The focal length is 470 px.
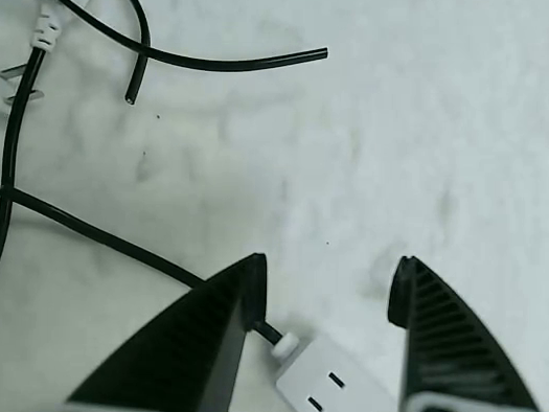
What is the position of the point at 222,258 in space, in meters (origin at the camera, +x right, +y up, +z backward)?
(-0.022, -0.023, -0.203)

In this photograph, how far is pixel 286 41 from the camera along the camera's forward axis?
21.4cm

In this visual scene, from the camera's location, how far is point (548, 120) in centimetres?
20.2

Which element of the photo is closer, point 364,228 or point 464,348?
point 464,348

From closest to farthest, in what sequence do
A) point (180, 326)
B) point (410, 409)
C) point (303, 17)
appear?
point (410, 409) → point (180, 326) → point (303, 17)

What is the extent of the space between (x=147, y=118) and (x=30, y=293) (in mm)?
90

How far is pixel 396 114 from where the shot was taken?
0.677 ft

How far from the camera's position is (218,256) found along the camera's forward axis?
20.3 centimetres

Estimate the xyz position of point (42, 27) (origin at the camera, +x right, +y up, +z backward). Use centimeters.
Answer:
(-9.8, 7.6, -20.7)

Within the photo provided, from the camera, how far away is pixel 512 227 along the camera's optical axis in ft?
0.647

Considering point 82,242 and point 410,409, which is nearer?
point 410,409

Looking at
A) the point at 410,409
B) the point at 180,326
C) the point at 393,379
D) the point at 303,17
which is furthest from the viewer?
the point at 303,17

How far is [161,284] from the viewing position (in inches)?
8.00

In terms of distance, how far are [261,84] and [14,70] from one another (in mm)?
108

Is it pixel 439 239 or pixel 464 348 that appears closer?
pixel 464 348

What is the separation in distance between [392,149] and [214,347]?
136 mm

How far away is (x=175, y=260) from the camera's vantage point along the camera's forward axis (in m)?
0.204

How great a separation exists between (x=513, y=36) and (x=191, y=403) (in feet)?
0.678

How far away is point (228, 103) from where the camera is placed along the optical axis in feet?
0.694

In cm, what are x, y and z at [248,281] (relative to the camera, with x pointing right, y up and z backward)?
(-0.7, -2.0, -12.5)

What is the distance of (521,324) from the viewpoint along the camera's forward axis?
0.192 m

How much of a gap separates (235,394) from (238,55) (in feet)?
0.481

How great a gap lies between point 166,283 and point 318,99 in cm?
10.4
